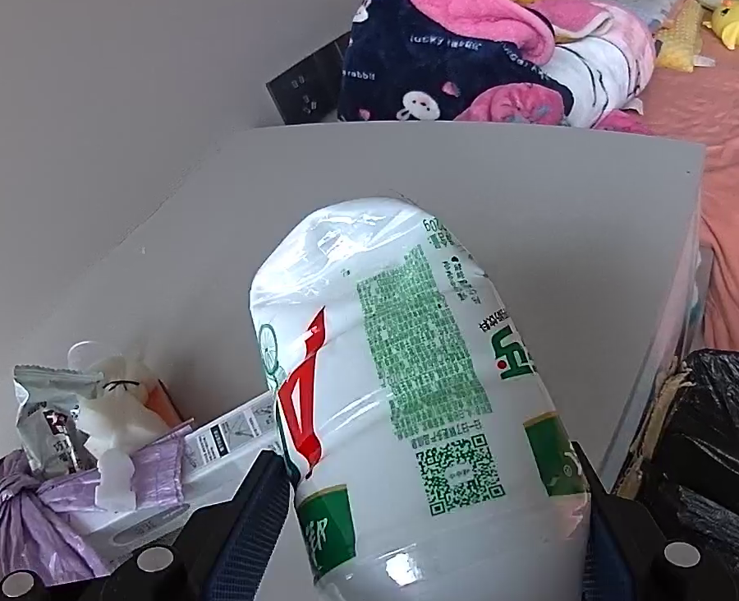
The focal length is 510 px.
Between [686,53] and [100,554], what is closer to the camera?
[100,554]

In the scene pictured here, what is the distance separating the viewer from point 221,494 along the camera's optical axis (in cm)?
19.9

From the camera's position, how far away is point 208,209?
458 millimetres

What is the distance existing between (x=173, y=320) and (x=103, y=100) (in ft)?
0.888

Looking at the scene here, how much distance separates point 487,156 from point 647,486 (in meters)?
0.266

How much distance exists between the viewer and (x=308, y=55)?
0.612 metres

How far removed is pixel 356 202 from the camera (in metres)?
0.127

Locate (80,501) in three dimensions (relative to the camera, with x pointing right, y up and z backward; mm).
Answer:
(-131, -86, -184)

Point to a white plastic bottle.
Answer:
[420, 433]

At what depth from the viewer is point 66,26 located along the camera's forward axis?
1.240ft

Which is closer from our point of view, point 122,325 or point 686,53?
point 122,325

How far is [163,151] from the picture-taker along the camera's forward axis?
0.504m

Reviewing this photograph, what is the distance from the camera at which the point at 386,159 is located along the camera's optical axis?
1.282ft

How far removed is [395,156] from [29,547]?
357 mm

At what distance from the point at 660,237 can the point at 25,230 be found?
523 mm

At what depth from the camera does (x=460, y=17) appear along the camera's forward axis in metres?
0.517

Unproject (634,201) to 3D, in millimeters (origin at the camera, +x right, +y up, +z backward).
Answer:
(152, 59, -260)

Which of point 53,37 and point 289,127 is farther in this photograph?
point 289,127
